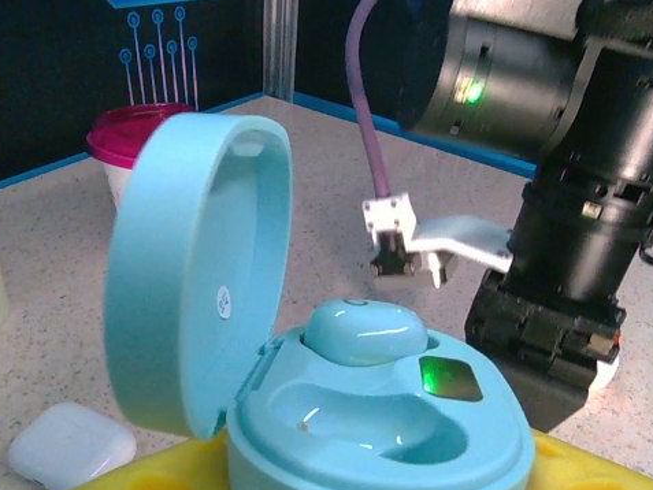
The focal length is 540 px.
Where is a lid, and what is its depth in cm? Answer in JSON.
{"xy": [227, 293], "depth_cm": 9.1}
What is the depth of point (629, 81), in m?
0.201
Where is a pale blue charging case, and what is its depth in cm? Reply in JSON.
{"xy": [331, 440], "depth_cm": 6.2}
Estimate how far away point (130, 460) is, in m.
0.290
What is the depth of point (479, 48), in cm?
18.8
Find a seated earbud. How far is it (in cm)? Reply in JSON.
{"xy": [352, 331], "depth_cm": 8.2}
